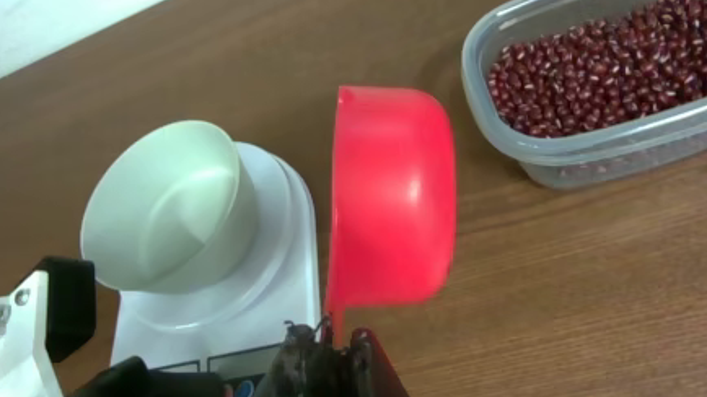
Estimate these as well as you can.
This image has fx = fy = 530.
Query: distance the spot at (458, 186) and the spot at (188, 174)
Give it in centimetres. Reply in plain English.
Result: Just about 19.4 cm.
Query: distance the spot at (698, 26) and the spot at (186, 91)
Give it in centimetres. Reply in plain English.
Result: Just about 42.7 cm.
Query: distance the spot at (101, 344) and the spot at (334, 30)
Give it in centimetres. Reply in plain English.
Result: Just about 32.9 cm.
